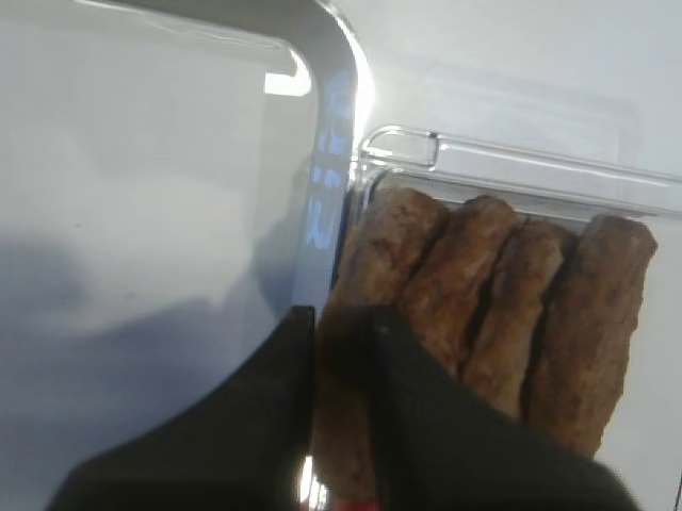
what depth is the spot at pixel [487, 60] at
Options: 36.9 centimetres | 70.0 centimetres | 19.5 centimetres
19.5 centimetres
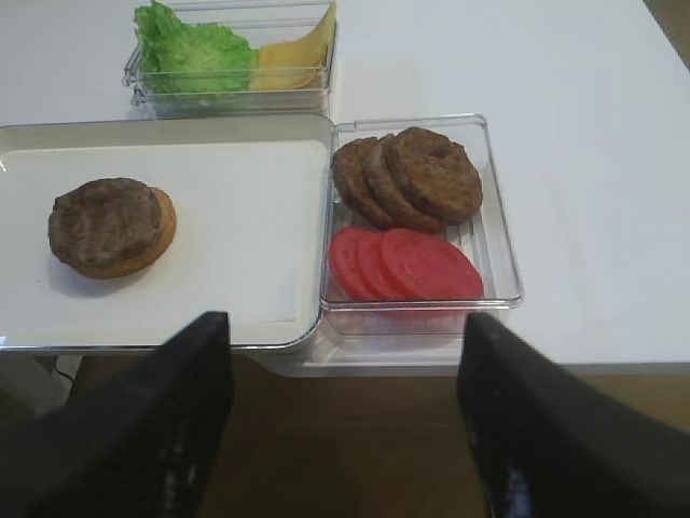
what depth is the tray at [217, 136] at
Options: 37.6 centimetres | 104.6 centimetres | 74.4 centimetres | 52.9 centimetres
52.9 centimetres
